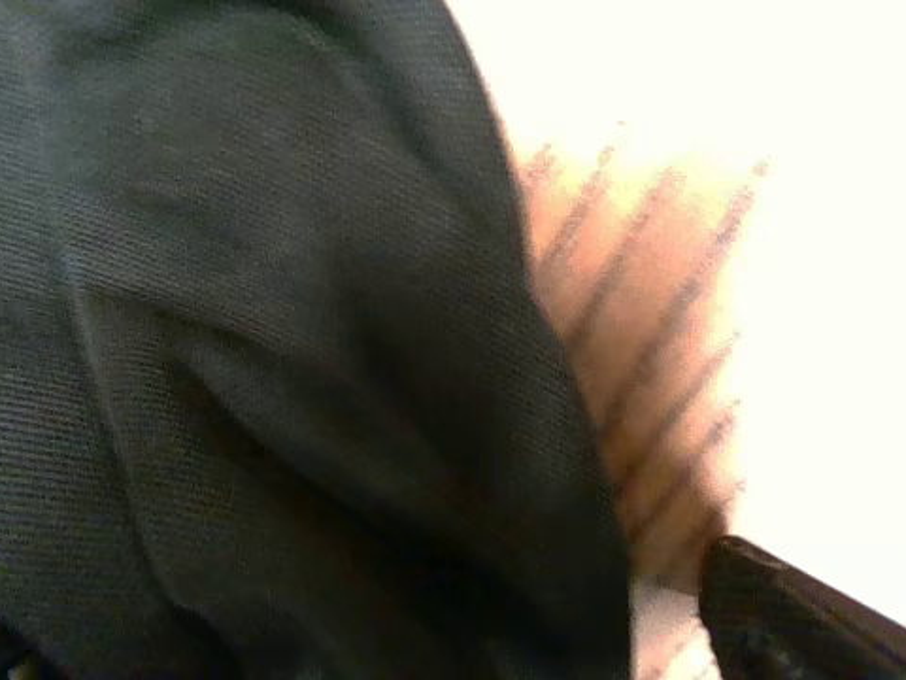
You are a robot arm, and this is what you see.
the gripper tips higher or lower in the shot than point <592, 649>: Higher.
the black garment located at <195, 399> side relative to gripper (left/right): Left.
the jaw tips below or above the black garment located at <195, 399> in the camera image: Below.
